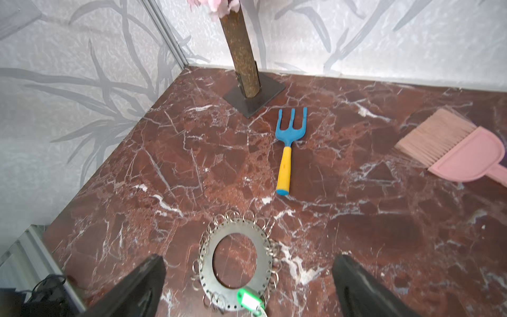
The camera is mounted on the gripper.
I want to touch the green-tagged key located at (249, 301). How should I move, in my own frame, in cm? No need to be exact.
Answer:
Right: 0 centimeters / down: 23 centimeters / forward: 10 centimeters.
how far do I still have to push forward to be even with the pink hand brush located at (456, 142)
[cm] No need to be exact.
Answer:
24 centimeters.
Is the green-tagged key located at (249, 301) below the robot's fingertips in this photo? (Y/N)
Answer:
Y.
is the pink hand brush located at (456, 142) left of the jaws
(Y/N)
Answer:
N.
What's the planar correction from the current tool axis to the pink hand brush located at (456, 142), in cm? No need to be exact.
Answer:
Right: 37 centimeters / down: 3 centimeters.
